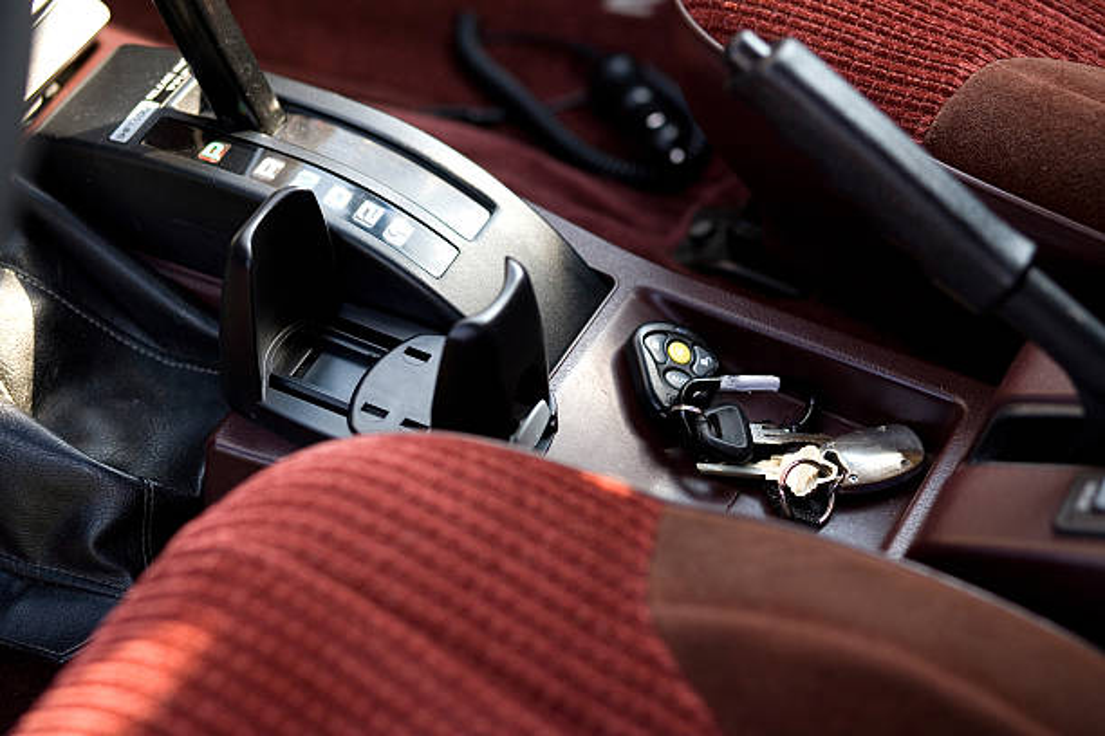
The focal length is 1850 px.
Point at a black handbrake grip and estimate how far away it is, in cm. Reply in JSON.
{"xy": [878, 168], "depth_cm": 60.8}
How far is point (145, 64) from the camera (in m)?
0.843
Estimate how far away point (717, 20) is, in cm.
80.3
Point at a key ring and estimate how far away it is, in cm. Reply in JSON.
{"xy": [822, 482], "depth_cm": 74.8}
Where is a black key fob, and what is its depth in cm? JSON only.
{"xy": [667, 363], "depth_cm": 78.5}
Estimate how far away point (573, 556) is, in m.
0.613
